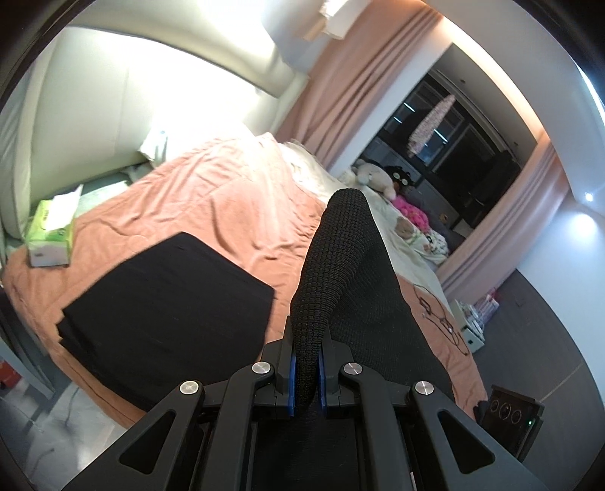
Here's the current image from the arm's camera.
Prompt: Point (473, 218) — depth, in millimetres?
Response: 2103 mm or so.

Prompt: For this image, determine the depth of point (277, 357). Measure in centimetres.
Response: Point (277, 357) sits about 8.5 cm away.

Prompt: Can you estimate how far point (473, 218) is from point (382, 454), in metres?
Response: ~2.860 m

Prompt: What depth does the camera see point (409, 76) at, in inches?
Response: Close to 46.2 in.

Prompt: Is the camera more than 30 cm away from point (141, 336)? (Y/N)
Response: N

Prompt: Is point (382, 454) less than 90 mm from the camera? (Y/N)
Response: Y

